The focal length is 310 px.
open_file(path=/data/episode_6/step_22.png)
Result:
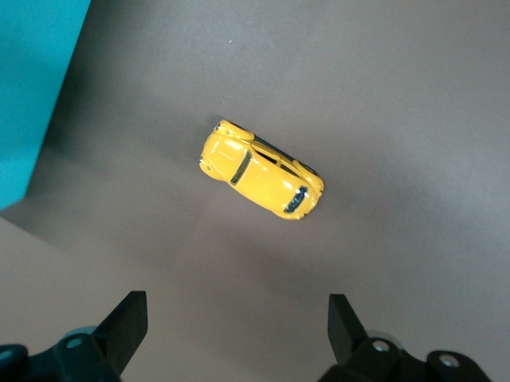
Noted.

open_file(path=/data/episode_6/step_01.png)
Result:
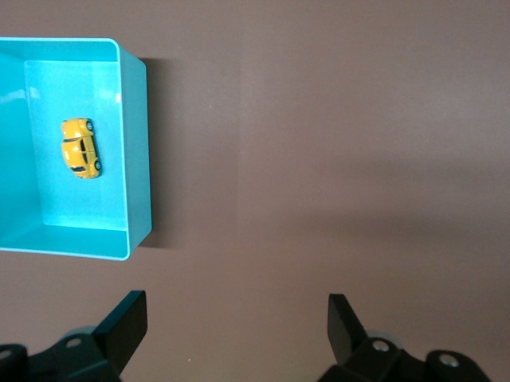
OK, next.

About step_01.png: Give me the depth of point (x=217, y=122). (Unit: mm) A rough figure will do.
517
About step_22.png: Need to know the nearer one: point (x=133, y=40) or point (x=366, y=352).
point (x=366, y=352)
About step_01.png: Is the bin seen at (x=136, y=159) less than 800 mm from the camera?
Yes
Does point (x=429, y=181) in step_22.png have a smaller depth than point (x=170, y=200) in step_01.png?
Yes
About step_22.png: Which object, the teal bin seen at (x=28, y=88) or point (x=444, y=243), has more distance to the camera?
point (x=444, y=243)
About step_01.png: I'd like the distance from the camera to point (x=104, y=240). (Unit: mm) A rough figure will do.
538
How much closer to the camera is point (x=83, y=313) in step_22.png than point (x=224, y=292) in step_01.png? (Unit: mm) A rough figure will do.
249
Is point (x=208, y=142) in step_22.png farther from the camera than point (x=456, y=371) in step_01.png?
Yes
